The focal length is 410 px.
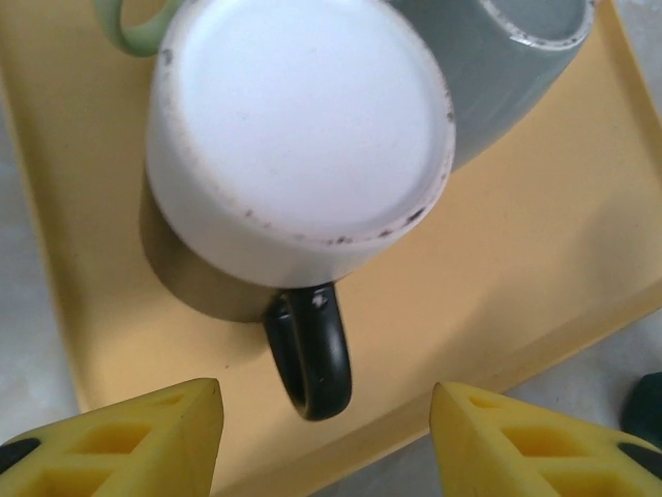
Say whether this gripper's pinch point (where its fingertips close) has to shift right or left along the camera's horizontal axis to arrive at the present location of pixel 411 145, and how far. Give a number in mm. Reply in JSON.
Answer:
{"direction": "right", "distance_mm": 18}

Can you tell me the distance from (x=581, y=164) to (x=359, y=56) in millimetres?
239

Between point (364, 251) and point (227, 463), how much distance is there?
12.2 centimetres

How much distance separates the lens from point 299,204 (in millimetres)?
79

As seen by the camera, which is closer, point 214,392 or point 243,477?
point 214,392

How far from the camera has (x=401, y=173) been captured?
86 mm

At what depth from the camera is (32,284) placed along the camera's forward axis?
151 millimetres

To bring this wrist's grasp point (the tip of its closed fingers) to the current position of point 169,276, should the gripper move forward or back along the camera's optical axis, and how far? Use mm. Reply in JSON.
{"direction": "forward", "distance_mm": 52}

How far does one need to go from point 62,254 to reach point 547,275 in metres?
0.24

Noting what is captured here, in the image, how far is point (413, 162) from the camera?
8.7 centimetres

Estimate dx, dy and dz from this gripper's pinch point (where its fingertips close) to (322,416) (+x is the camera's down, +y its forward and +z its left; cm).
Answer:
(1.5, 2.9, 0.1)

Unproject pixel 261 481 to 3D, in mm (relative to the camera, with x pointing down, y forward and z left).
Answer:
(92, 162, 25)

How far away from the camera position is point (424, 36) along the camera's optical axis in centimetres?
12.7

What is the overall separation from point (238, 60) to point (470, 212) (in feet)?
0.57

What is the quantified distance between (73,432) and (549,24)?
0.15 meters

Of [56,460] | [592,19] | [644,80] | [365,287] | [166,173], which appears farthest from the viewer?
[644,80]

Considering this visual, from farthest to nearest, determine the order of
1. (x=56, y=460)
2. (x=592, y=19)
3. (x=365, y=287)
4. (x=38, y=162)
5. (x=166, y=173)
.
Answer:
1. (x=365, y=287)
2. (x=38, y=162)
3. (x=592, y=19)
4. (x=166, y=173)
5. (x=56, y=460)

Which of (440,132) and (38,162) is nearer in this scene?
(440,132)

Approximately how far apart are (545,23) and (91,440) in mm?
154

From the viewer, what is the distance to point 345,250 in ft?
0.27

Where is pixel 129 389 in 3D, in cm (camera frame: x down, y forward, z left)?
(5.2, 15.3, 7.3)

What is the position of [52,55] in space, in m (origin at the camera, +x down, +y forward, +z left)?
(-0.080, 0.165, 0.111)

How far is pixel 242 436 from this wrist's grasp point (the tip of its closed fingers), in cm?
8.8

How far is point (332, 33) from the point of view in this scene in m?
0.09

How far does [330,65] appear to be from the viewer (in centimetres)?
8.8

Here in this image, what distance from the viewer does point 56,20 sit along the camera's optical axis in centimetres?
16.8

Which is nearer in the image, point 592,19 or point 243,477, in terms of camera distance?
point 592,19
